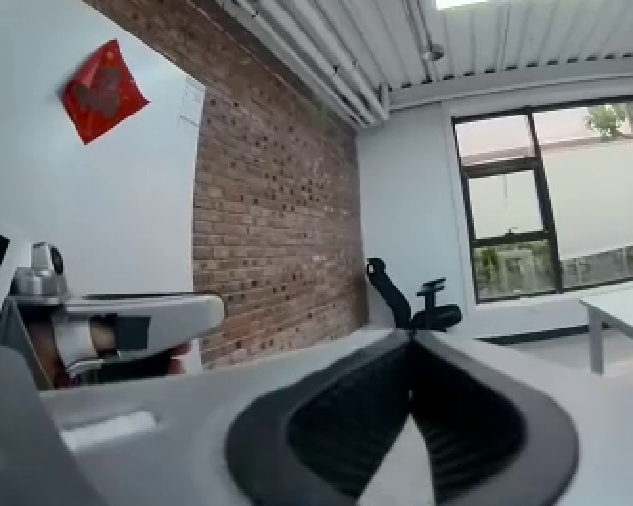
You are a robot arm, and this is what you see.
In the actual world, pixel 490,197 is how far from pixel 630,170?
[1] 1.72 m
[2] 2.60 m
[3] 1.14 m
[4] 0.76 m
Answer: [1] 1.72 m
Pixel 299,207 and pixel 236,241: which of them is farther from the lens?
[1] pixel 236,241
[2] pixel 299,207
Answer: [2] pixel 299,207
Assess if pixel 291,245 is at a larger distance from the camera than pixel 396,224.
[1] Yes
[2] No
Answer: [2] No
